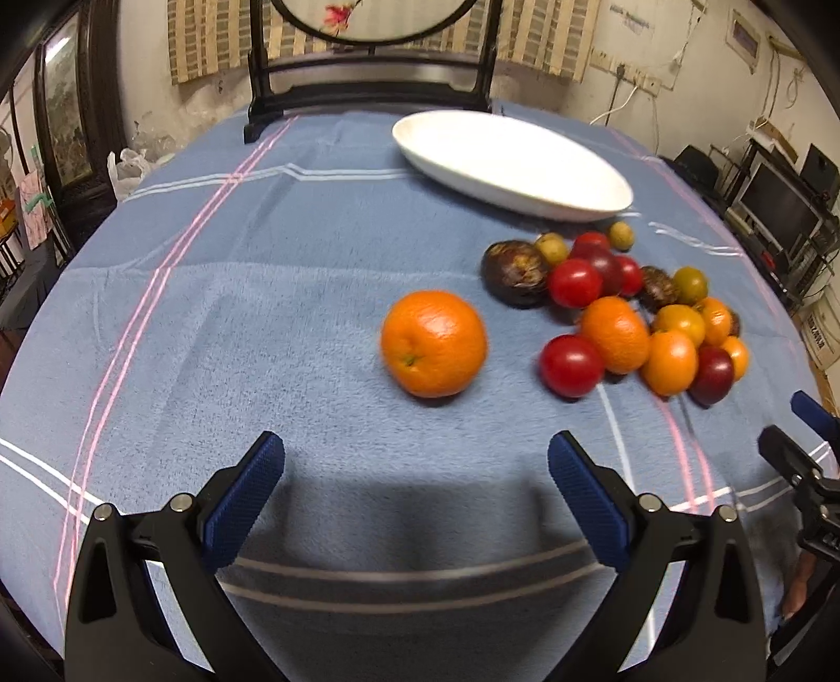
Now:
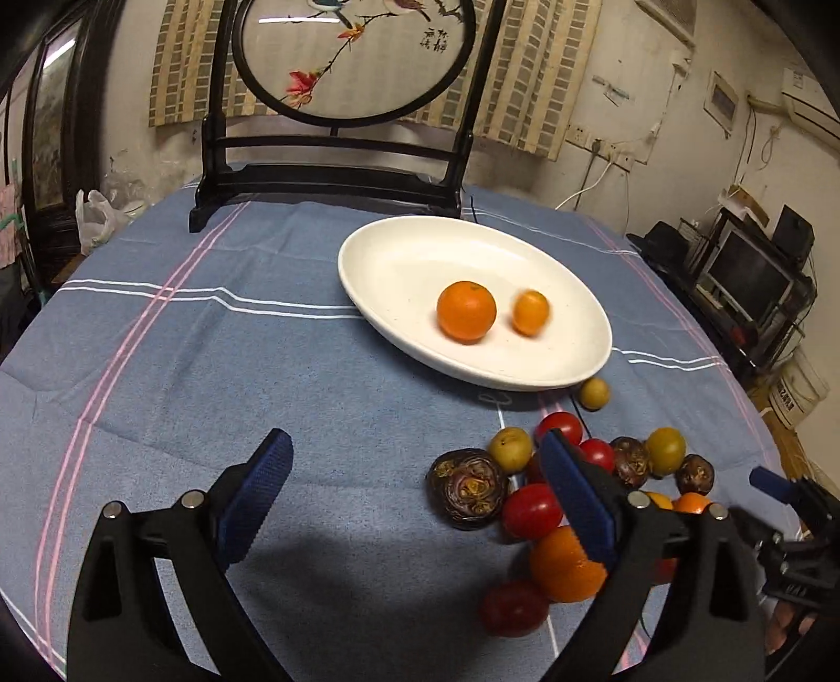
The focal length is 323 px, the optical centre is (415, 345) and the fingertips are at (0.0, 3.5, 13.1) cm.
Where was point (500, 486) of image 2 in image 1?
[544, 264]
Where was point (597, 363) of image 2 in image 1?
[619, 205]
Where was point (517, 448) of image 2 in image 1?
[555, 245]
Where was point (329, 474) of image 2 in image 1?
[398, 266]
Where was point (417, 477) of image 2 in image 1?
[473, 266]
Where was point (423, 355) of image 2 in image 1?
[472, 185]
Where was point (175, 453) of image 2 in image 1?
[259, 261]
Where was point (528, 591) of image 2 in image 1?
[581, 338]
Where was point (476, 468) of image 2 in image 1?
[523, 249]
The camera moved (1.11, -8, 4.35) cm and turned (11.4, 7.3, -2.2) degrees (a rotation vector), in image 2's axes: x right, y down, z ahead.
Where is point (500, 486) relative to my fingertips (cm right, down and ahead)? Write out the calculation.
In image 1: (544, 264)
Lens distortion: too large to triangulate
Estimated depth ~ 14.8 cm
Right of the camera ~ 4.3 cm
Down from the camera ~ 7.1 cm
From the fingertips = (right, down, depth) - fingertips = (4.3, 7.1, 14.8) - (0.0, 3.5, 13.1) = (4.3, 3.6, 1.7) cm
Between the fingers? no
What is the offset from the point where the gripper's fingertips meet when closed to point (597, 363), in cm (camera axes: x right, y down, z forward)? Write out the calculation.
In image 1: (619, 205)
Lens distortion: too large to triangulate
Estimated depth ~ 21.9 cm
Right of the camera ~ 14.0 cm
Down from the camera ~ 1.3 cm
From the fingertips = (right, down, depth) - fingertips = (14.0, 1.3, 21.9) - (0.0, 3.5, 13.1) = (14.0, -2.2, 8.8) cm
Between the fingers? no
